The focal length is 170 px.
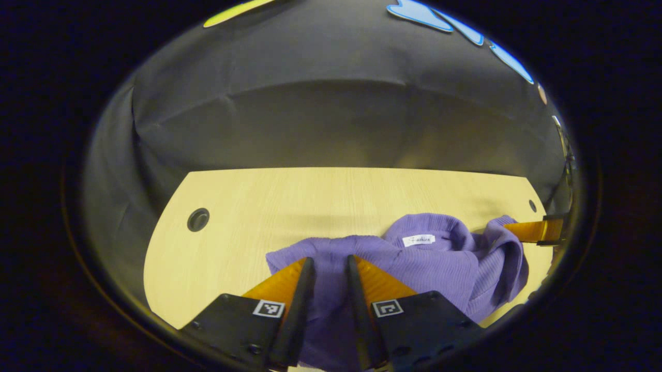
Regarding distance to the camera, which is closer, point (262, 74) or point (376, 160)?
point (262, 74)

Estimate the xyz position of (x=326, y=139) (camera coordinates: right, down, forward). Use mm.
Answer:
(-7, -111, 308)

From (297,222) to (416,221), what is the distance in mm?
180

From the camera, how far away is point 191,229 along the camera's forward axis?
0.726 ft

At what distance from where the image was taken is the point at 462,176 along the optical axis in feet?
1.050

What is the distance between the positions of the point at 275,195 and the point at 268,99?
204mm

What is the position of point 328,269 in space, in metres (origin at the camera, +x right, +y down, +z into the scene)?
(-0.002, 0.085, 0.138)

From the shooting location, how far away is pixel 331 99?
244 millimetres

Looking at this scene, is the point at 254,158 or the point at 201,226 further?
the point at 254,158

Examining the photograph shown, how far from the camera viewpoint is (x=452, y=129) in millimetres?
249

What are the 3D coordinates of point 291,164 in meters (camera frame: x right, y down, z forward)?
(-0.086, -0.064, 0.362)

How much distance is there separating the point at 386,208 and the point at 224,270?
286 mm

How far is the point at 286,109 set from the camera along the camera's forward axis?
0.859 ft

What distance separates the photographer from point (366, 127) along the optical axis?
280 millimetres

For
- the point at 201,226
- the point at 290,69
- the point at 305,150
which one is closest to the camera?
the point at 290,69

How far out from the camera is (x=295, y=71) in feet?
0.667

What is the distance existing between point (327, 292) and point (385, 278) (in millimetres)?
56

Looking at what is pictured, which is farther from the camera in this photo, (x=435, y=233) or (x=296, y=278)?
(x=435, y=233)

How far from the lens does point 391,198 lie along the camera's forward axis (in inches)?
11.31

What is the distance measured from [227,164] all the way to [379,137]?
37.4 centimetres

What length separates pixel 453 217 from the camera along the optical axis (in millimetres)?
202

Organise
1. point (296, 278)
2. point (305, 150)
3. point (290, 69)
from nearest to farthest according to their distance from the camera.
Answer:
1. point (296, 278)
2. point (290, 69)
3. point (305, 150)
